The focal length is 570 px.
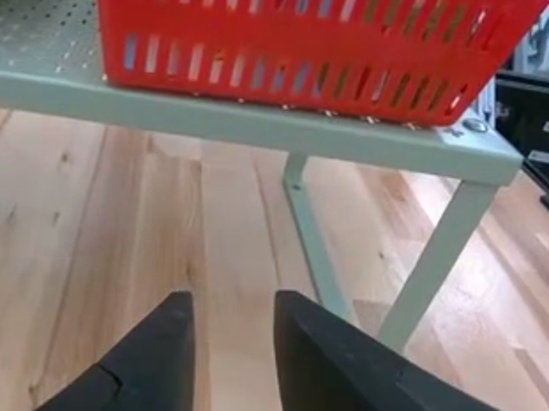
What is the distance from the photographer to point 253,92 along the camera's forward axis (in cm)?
19.7

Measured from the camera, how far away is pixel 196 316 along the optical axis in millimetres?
303

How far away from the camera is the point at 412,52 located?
19.6 centimetres

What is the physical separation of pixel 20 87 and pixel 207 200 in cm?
23.0

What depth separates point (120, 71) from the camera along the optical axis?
18.5 centimetres

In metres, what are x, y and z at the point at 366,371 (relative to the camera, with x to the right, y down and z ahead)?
(0.011, 0.021, 0.074)

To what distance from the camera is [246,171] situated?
45.2 centimetres

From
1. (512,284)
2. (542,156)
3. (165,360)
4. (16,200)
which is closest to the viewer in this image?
(165,360)

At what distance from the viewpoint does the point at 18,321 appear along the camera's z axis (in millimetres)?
264

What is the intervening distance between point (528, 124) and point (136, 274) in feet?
2.184

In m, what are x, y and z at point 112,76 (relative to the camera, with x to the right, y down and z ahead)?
(-0.054, -0.043, 0.186)

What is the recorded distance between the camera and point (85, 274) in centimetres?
30.5

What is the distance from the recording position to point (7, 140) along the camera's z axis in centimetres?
40.1

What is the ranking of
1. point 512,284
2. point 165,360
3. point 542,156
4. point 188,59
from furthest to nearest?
point 542,156 > point 512,284 > point 188,59 > point 165,360

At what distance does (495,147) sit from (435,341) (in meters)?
0.152

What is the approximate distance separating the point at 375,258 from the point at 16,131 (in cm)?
27.9

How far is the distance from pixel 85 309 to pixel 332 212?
0.208 m

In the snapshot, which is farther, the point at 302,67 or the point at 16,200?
the point at 16,200

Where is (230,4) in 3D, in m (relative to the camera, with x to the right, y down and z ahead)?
(-0.014, -0.062, 0.177)

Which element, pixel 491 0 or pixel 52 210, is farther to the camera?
pixel 52 210

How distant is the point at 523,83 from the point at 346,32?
0.707 meters

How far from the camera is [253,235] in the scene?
382mm

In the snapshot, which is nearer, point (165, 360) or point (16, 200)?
point (165, 360)
